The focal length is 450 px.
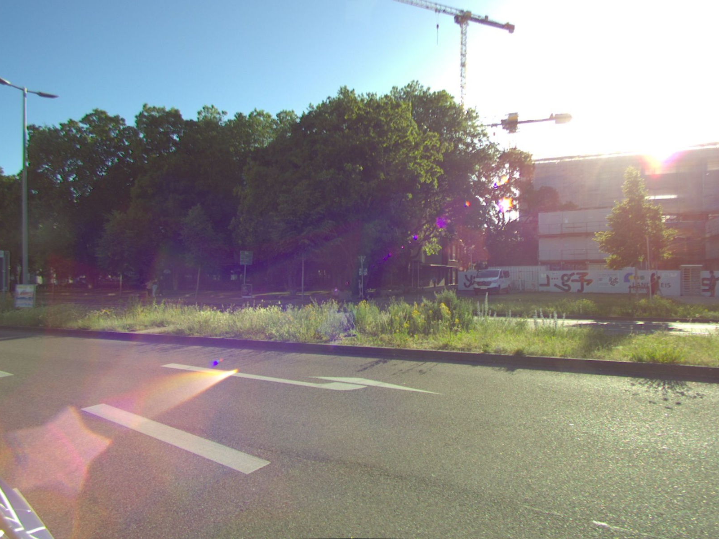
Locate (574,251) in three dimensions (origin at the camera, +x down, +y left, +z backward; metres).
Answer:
(-1.88, -23.45, -49.06)

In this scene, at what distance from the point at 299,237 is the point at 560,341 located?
886 inches

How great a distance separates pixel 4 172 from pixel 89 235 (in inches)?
1051

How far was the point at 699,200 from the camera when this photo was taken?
66.9 meters

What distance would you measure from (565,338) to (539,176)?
73.2 m

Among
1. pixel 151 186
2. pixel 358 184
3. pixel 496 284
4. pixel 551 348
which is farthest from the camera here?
pixel 151 186

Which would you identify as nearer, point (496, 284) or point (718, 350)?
point (718, 350)

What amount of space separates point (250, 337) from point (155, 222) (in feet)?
123

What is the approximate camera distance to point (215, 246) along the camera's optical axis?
34.4 metres

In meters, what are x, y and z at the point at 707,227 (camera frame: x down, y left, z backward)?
(-5.61, -48.56, -62.88)

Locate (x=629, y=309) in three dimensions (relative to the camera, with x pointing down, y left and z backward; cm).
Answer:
(158, -1110, -1853)

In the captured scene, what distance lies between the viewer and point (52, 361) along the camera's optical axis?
8.35m

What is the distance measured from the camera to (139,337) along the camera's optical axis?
1080 centimetres

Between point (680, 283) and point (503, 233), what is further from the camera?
point (503, 233)

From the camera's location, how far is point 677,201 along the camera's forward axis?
222ft

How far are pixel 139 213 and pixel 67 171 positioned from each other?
39.8 feet

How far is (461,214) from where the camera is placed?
4775 cm

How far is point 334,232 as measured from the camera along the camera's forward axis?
3482 centimetres

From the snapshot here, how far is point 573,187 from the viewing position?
73373 millimetres

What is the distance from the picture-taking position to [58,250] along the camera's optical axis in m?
42.0

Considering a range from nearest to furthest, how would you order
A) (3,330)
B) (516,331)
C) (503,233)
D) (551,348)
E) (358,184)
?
(551,348) < (516,331) < (3,330) < (358,184) < (503,233)

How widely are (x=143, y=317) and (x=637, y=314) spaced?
57.8ft

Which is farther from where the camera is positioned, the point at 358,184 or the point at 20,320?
the point at 358,184
